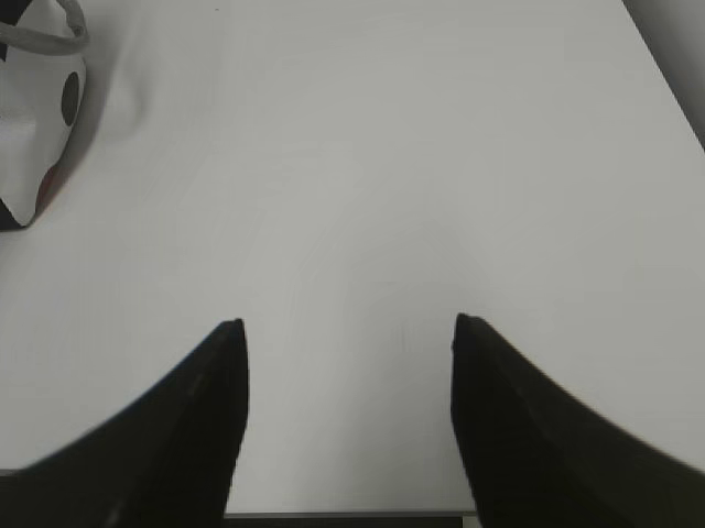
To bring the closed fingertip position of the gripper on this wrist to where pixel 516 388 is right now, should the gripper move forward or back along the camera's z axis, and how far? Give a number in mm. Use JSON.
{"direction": "back", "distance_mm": 33}

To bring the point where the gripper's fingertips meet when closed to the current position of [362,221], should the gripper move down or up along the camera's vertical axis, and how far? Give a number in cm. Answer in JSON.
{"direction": "up", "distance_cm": 4.3}

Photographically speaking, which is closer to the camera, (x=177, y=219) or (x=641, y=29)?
(x=177, y=219)

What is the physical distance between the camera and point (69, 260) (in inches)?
16.63

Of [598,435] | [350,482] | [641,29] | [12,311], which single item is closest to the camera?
[598,435]

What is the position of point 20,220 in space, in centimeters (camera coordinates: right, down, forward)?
(-26.4, -1.8, 43.0)

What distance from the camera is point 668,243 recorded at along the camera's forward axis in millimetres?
406

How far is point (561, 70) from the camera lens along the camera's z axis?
528mm

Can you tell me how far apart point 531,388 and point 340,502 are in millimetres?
261

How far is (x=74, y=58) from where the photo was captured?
48.2 centimetres

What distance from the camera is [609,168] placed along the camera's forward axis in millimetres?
451

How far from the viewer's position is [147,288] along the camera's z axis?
0.40m

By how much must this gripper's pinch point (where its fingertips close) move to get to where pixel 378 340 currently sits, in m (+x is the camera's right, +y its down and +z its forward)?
(0.017, 0.041, 0.249)

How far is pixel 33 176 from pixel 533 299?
1.293 ft

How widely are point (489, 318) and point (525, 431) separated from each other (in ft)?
1.00

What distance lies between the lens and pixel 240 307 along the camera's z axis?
391mm

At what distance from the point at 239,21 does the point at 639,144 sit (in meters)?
0.43

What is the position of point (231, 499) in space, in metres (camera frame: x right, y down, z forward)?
(-0.072, 0.149, 0.317)

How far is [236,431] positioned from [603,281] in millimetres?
346

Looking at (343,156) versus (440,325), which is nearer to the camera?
(440,325)

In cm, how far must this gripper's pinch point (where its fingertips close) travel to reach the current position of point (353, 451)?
23.1

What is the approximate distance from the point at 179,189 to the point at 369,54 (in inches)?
9.53

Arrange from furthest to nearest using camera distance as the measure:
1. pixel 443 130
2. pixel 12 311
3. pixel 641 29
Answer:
1. pixel 641 29
2. pixel 443 130
3. pixel 12 311

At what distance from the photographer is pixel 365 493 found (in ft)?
1.03

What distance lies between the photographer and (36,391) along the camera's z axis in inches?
14.20

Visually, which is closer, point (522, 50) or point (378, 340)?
point (378, 340)

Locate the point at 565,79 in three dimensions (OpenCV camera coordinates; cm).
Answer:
(20.1, -15.7, 52.0)
